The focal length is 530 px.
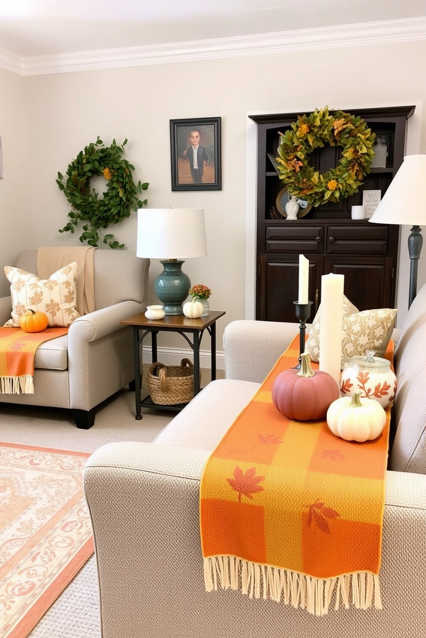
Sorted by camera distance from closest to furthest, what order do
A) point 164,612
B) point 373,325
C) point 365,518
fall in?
point 365,518 < point 164,612 < point 373,325

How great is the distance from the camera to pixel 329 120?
333 centimetres

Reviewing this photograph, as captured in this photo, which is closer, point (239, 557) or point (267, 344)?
point (239, 557)

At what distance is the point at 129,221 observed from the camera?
4.12 m

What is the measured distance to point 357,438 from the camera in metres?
1.30

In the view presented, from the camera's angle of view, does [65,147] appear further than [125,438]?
Yes

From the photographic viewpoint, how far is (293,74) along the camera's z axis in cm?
361

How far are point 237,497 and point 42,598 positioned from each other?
0.98 m

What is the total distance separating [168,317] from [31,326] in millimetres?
832

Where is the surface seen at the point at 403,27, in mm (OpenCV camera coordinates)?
(1187, -1818, 3320)

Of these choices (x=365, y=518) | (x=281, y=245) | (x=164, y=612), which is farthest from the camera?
(x=281, y=245)

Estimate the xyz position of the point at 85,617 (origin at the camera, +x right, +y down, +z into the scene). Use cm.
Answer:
(-39, 92, 165)

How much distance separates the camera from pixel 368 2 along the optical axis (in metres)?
3.01

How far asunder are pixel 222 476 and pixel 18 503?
145cm

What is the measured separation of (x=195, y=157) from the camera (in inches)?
153

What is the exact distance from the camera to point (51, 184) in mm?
4273

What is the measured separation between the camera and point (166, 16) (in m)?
3.19

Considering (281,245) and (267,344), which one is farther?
(281,245)

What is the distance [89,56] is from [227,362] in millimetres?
2746

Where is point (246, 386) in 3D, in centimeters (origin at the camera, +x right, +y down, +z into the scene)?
(14, 29, 227)

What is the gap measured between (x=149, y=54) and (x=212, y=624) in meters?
3.68

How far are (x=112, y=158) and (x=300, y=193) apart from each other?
4.83 feet

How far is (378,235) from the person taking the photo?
3.41 meters
